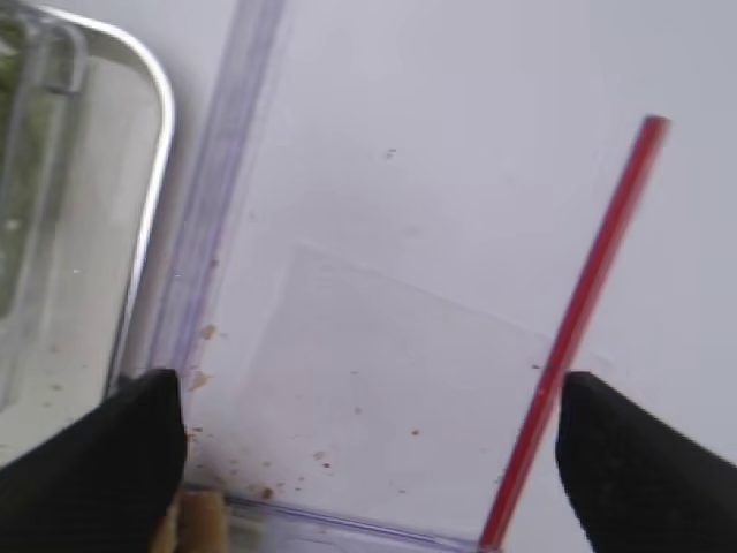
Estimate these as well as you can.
What's the distance to the spot at column 557, row 502 from the camera position?
A. 27.7 centimeters
B. 50.3 centimeters
Answer: A
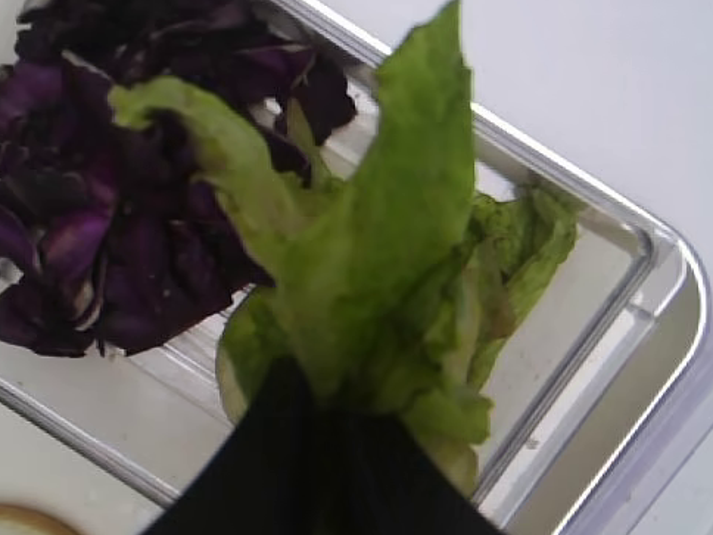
What's the distance to the spot at column 498, row 28 from the camera position?
A. 22.3 centimeters
B. 12.4 centimeters
Answer: A
